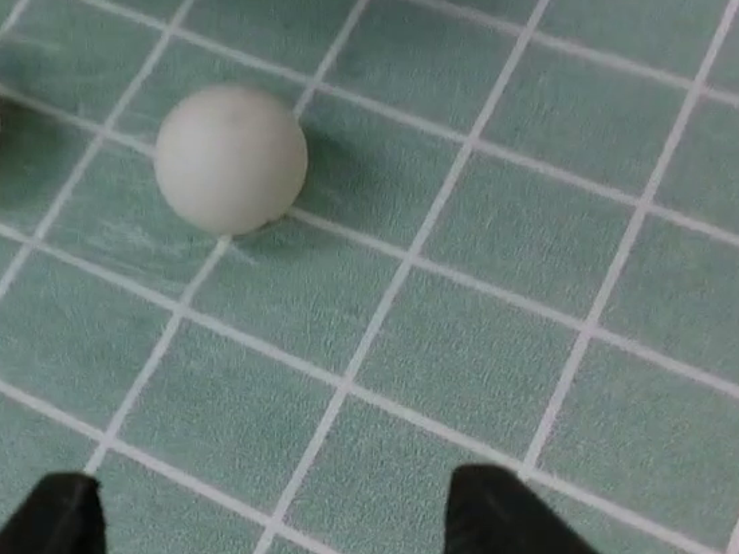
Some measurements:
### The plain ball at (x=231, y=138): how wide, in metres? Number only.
0.039

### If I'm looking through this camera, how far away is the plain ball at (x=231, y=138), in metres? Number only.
0.305

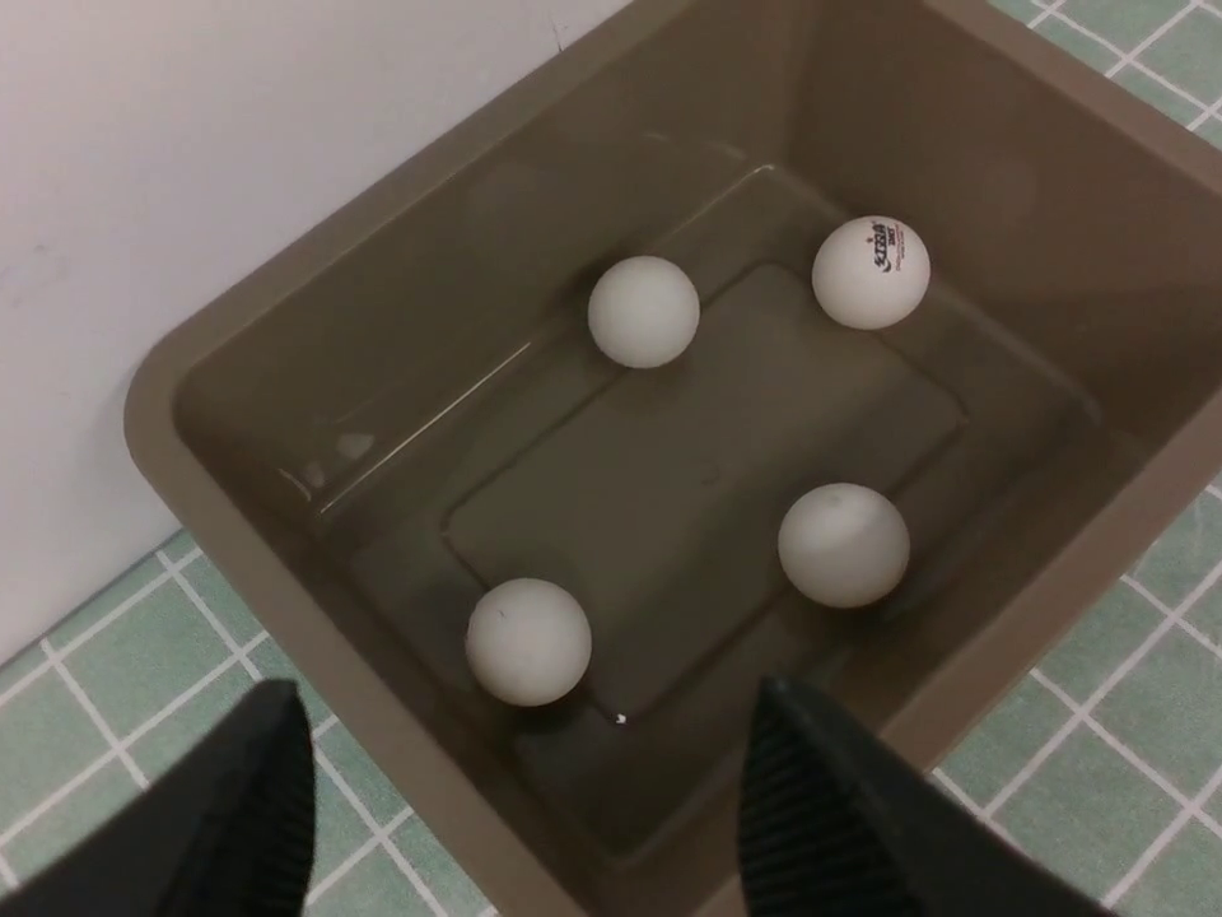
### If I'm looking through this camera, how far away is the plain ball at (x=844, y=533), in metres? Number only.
0.360

